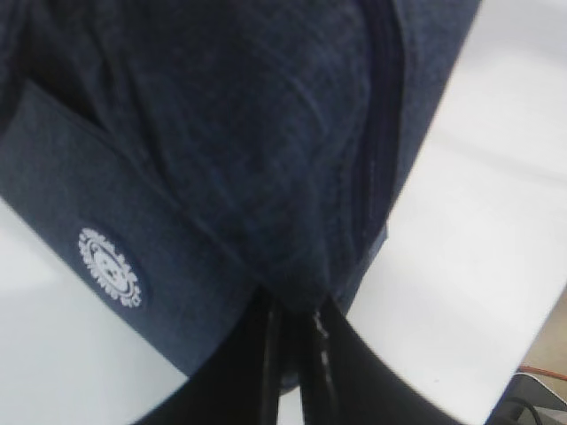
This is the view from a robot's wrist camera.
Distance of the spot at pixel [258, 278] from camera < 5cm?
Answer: no
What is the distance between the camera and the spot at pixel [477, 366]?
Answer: I'd say 22.8cm.
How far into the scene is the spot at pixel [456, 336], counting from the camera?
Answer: Close to 23.4cm.
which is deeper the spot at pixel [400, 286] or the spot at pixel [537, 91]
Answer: The spot at pixel [537, 91] is further.
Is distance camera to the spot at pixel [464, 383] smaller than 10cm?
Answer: no
